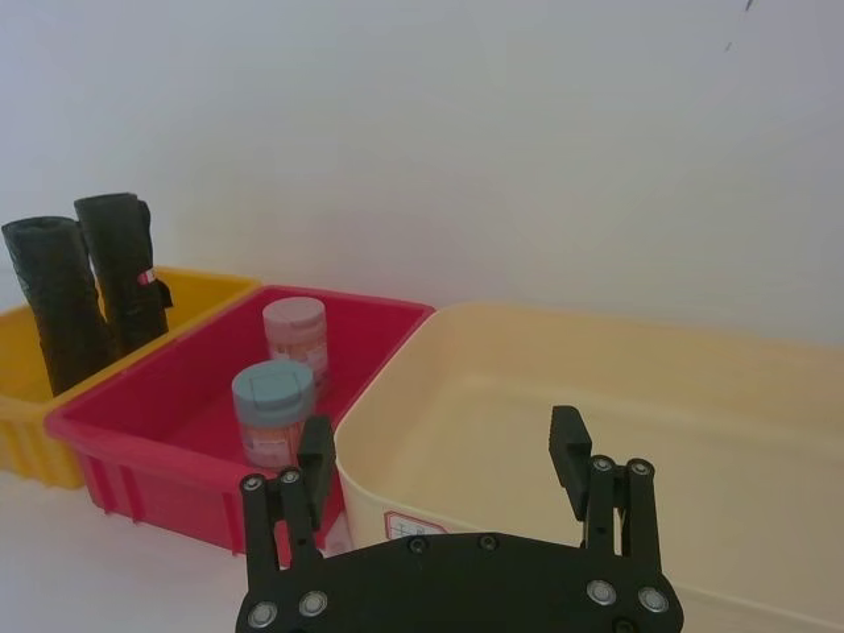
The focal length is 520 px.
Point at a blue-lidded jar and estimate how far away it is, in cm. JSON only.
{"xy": [273, 392], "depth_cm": 30.5}
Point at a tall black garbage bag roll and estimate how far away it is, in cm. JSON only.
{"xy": [48, 251], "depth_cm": 35.4}
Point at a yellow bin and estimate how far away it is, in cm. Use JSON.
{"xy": [30, 454], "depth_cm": 33.7}
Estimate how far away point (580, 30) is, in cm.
39.5
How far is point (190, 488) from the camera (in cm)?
28.4
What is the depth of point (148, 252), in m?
0.448
